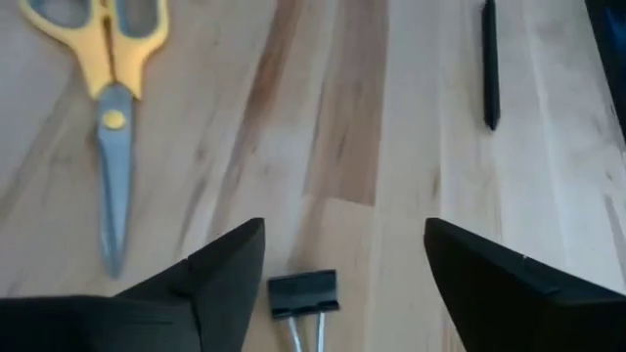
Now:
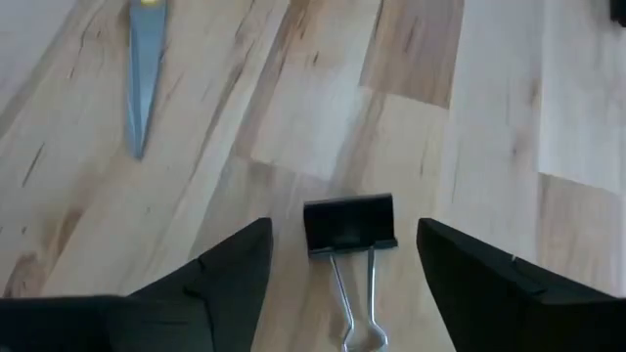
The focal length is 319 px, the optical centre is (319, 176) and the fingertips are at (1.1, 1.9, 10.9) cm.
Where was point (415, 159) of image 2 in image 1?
[350, 252]
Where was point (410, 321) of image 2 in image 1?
out of view
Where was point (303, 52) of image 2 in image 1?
[255, 166]
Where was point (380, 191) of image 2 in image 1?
[327, 267]
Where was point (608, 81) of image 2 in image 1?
[485, 172]
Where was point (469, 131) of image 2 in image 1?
[390, 224]
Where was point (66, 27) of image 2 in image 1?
[31, 156]
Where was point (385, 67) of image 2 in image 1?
[323, 177]
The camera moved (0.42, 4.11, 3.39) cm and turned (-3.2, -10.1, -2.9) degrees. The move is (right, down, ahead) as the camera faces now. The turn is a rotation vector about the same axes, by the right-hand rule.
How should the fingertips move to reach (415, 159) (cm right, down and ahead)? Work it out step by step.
Match in image 1: (350, 252)
Lens distortion: small
With the camera's turn undone = (350, 252) rotated by (3.2, 10.1, 2.9) degrees = (404, 238)
Parallax in y = 238 - 159 = 79 px
Pixels from centre = 238 - 176 = 62 px
Depth = (focal length · move down - pixels from centre · move ahead) / parallax = (319 · 4.11 - 62 · 3.39) / 79 = (1311.09 - 210.18) / 79 = 1100.91 / 79 = 13.9 cm
Right of the camera = (x - centre x) · depth / focal length = (415 - 319) · 13.9 / 319 = 4.2 cm
Down from the camera = (y - centre y) · depth / focal length = (159 - 176) · 13.9 / 319 = -0.7 cm
Offset = (right, down, depth) - fingertips = (4.2, -0.7, 13.9) - (1.1, 1.9, 10.9) = (3.1, -2.6, 3.0) cm
If I closed now, would that point be between the fingertips? no
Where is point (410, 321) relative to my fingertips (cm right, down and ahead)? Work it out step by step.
Match in image 1: out of view, so can't triangulate
Depth by eye ≈ 11.6 cm
Right of the camera = (x - centre x) · depth / focal length = (410 - 319) · 11.6 / 319 = 3.3 cm
Down from the camera = (y - centre y) · depth / focal length = (321 - 176) · 11.6 / 319 = 5.3 cm
Offset = (right, down, depth) - fingertips = (3.3, 5.3, 11.6) - (1.1, 1.9, 10.9) = (2.2, 3.4, 0.7) cm
If I closed now, would that point be between the fingertips? no
